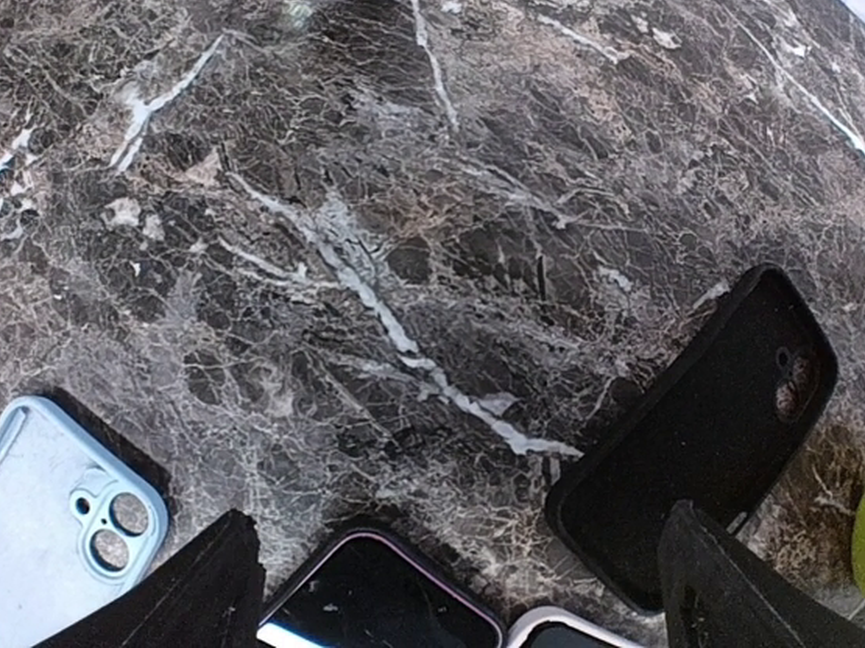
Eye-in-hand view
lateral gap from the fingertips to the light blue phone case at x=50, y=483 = left: 5.9 in
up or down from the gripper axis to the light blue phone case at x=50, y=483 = down
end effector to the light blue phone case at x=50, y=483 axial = 1.4 in
